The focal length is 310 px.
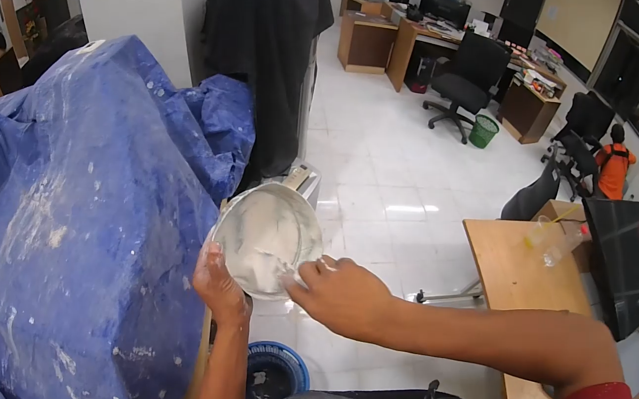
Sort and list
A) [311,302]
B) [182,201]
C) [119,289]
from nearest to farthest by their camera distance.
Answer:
[311,302]
[119,289]
[182,201]

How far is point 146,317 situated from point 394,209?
5.666 ft

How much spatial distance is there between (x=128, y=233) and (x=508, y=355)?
1.934ft

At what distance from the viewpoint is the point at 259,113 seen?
112.0cm

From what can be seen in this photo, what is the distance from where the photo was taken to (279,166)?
4.316 ft

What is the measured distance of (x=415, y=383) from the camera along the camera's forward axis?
1.300 meters

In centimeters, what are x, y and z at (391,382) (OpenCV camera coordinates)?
(37.7, 91.3, 130.4)

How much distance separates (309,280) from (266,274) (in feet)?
0.419

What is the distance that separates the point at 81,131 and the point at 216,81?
62.4 cm

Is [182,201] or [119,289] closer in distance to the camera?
[119,289]

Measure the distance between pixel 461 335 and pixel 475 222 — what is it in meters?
0.824

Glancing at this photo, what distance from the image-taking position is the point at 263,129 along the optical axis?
115.9 centimetres

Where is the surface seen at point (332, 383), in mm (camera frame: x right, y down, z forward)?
(70, 870, 1256)

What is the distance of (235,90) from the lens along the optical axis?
108.6cm

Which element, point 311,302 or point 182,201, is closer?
point 311,302

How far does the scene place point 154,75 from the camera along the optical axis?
2.480ft

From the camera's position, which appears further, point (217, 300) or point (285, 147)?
point (285, 147)

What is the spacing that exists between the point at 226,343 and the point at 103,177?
0.423 meters

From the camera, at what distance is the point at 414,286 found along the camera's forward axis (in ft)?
5.202

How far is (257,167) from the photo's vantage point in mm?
1224

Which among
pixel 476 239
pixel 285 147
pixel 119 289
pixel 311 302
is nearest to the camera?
pixel 311 302

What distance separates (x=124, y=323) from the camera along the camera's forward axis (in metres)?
0.386

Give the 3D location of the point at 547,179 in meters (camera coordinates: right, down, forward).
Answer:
(1.296, -0.139, 1.370)
